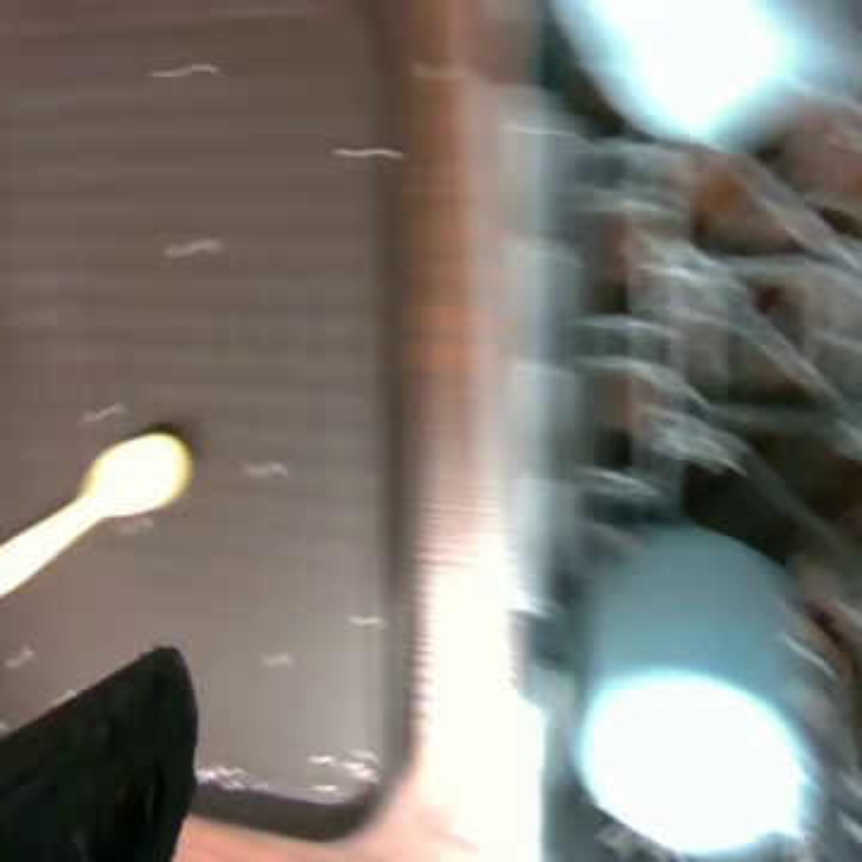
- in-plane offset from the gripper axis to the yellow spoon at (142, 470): 18.4 cm left / 10.8 cm down
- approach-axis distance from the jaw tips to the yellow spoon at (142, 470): 26.8 cm
